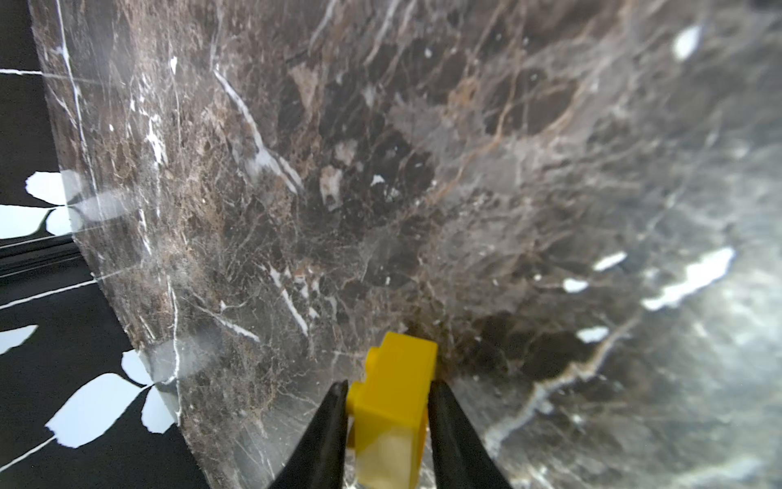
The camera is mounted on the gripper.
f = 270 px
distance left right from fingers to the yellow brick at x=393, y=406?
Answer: 0.3 cm to the right
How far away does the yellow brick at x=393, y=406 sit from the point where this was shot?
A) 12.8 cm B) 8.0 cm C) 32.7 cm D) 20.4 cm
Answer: B
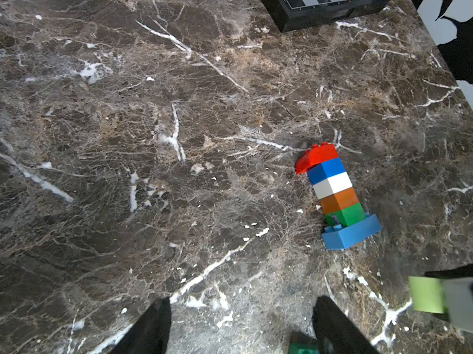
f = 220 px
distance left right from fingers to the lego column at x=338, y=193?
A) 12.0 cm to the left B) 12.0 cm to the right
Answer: B
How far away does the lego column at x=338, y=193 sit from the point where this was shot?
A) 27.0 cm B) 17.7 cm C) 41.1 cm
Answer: A
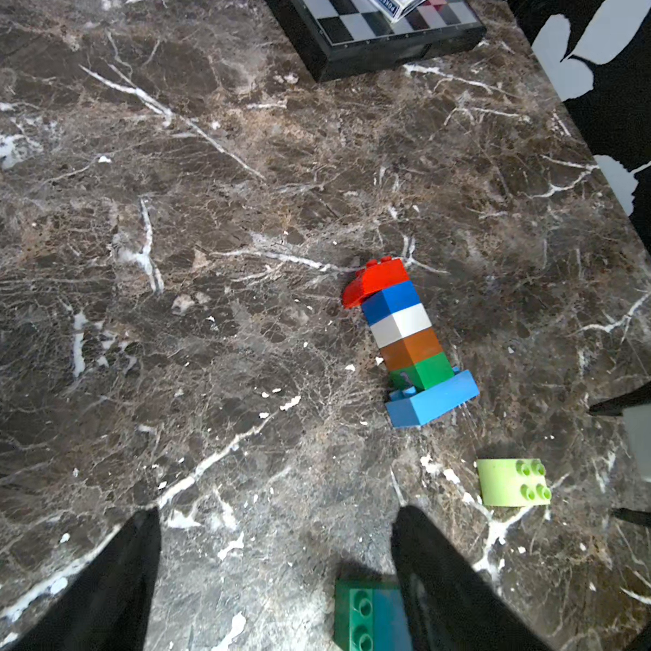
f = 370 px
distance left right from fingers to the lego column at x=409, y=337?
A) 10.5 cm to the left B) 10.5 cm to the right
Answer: B
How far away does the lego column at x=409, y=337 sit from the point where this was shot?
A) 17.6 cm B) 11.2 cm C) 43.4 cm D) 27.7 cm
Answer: D
